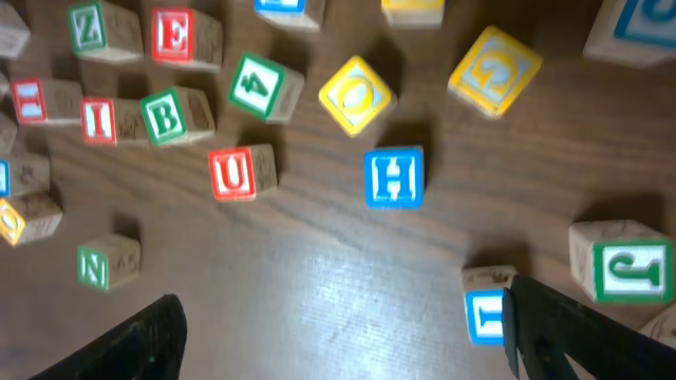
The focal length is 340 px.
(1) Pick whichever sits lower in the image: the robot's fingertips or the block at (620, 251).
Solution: The robot's fingertips are lower in the image.
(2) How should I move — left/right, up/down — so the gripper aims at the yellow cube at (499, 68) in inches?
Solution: Translate 3.0 in to the right and 2.2 in up.
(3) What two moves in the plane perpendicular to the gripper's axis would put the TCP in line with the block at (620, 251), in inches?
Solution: In the gripper frame, pointing the fingers straight at the block at (620, 251) calls for a shift of 5.2 in to the right and 0.8 in down.
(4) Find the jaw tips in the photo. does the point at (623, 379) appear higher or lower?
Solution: The point at (623, 379) is lower in the photo.
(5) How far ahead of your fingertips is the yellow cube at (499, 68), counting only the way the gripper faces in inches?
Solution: Looks like 3.8 in.
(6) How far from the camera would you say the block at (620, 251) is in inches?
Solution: It's 6.2 in away.
